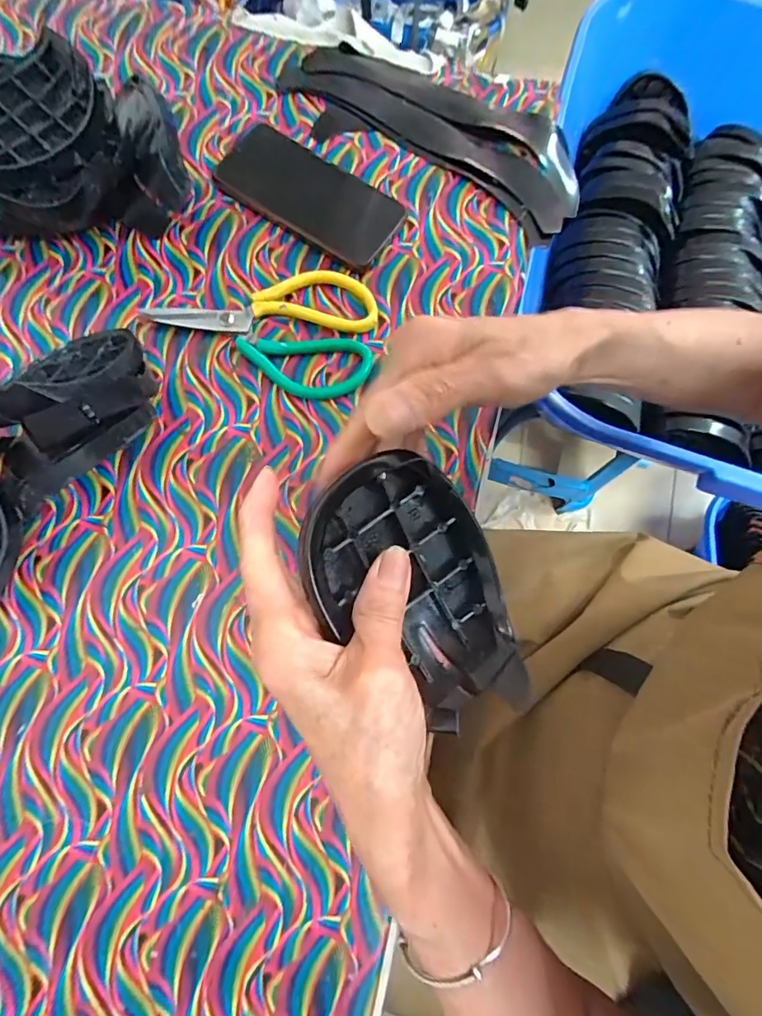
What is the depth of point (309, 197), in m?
0.412
